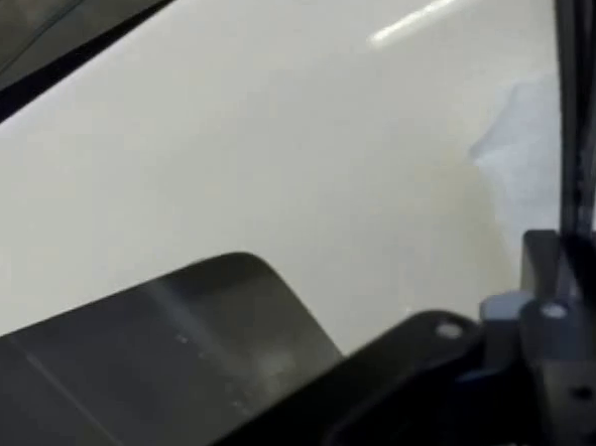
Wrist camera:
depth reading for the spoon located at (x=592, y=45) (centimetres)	13.8
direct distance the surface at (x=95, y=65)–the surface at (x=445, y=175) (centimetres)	13.1
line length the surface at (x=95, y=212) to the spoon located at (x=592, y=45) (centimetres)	23.6
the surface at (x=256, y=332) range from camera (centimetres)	33.1
